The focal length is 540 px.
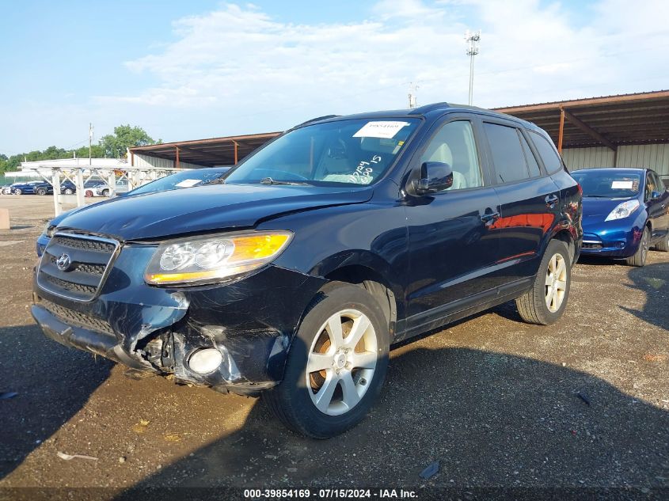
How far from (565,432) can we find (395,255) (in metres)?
1.33

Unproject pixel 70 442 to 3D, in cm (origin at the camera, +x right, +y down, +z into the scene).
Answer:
(-134, 98, 276)

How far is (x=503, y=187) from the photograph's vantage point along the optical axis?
4148 millimetres

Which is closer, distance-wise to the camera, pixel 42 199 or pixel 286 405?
pixel 286 405

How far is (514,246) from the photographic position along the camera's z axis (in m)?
4.19

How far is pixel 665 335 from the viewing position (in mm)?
4684

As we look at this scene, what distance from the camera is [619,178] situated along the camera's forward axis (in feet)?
29.2

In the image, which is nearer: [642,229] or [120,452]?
[120,452]

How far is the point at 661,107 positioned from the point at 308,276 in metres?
20.4

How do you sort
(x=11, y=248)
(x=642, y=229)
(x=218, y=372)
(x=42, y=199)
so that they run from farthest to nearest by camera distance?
(x=42, y=199), (x=11, y=248), (x=642, y=229), (x=218, y=372)

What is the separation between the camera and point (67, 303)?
268cm

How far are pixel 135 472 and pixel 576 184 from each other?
15.0ft

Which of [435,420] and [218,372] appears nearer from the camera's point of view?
[218,372]

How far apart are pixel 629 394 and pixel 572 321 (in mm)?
1802

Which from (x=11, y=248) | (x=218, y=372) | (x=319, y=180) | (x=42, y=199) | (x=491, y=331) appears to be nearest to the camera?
(x=218, y=372)

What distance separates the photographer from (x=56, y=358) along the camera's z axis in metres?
3.93

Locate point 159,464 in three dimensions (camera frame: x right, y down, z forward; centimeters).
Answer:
(-83, 102, 258)

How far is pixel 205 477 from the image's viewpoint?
8.12 ft

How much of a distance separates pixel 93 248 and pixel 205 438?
1132 millimetres

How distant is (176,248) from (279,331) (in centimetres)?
60

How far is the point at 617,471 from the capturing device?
2559 mm

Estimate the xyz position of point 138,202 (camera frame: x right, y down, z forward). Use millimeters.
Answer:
(-1076, -266, 2988)

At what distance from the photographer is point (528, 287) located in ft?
15.0
